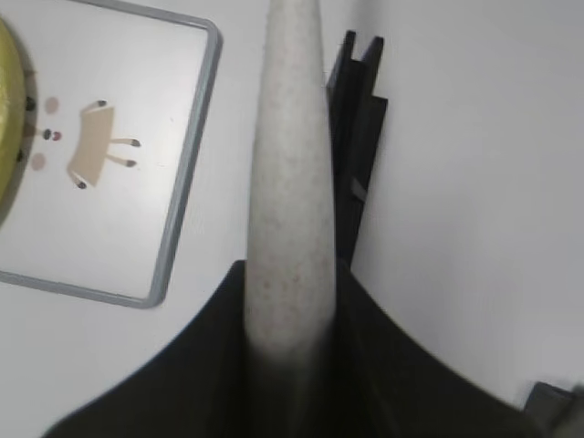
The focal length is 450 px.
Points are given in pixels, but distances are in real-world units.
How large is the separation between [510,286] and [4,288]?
1.245 ft

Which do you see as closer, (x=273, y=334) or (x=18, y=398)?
(x=273, y=334)

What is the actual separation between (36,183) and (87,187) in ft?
0.120

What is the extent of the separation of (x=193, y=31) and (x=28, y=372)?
28.1 cm

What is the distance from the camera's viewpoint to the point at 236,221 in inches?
13.35

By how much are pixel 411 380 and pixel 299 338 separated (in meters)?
0.028

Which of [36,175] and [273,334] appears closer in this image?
[273,334]

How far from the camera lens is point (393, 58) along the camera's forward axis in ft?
1.118

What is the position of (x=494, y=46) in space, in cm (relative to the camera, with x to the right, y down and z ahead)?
(15.1, -11.8, 34.1)

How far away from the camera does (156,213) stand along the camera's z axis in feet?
1.087

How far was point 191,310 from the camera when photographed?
33.8 centimetres

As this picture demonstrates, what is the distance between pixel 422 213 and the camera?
341mm

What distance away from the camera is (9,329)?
0.335m

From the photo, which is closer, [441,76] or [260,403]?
[260,403]

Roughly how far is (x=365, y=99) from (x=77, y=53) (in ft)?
0.745

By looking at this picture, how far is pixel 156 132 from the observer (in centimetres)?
33.1

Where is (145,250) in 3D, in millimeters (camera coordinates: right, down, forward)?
(-109, 36, 331)

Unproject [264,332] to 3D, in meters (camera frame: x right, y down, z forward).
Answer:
(-0.006, 0.026, 0.090)

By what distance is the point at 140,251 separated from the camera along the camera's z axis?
13.04 inches

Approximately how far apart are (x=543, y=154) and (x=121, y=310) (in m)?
0.339

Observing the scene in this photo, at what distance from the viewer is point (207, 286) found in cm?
33.9
